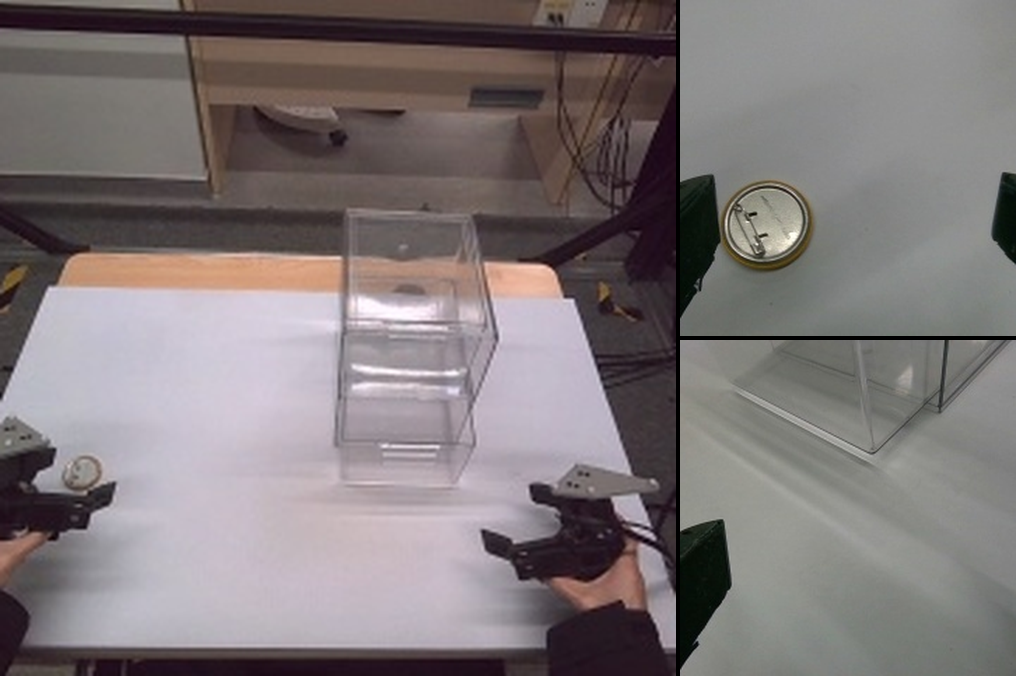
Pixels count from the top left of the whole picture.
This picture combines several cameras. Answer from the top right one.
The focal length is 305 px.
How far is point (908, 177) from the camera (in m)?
0.170
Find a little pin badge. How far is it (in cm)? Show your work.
Position in the image: (767, 224)
Endpoints: (766, 181), (766, 269)
Apparent size = 269 − 181 = 88 px
Real size ≈ 4.4 cm
Depth = focal length × real size ÷ apparent size = 305 × 4.4 ÷ 88 = 15.2 cm
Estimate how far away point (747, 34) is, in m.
0.218
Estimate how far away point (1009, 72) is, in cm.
21.9
